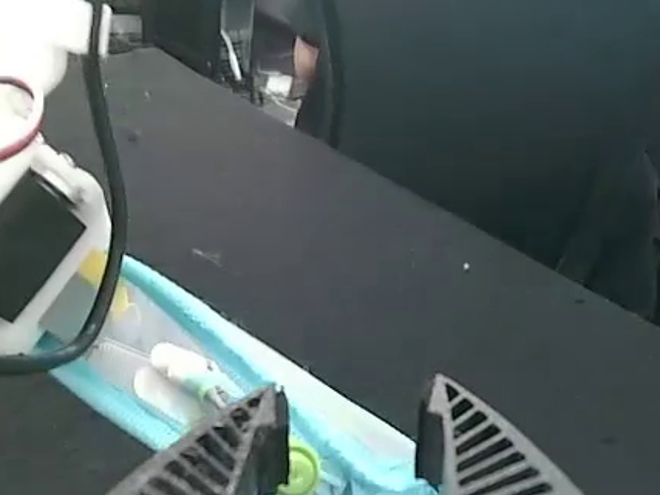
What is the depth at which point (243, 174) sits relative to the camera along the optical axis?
0.540 m

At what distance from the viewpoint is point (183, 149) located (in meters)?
0.561

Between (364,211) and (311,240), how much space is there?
5.4 centimetres

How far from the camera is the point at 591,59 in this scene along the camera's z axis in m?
0.561

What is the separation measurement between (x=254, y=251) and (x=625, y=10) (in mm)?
333

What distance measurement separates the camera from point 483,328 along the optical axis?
427 mm

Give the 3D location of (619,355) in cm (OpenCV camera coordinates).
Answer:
(17.4, 6.5, 41.8)

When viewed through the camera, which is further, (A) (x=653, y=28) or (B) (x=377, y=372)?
(A) (x=653, y=28)

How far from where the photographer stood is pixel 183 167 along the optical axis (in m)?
0.538

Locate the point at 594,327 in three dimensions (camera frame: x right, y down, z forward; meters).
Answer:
(0.166, 0.050, 0.437)

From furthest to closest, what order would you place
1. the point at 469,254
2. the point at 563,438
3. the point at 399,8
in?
the point at 399,8 > the point at 469,254 > the point at 563,438

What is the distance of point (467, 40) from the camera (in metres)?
0.608

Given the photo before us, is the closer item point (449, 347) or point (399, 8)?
point (449, 347)

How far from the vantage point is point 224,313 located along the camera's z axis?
0.418 meters

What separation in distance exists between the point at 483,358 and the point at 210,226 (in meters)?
0.204

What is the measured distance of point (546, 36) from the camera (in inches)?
22.46

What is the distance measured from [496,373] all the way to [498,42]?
316mm

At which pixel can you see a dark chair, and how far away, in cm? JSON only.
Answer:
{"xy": [523, 85], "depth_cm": 60.0}
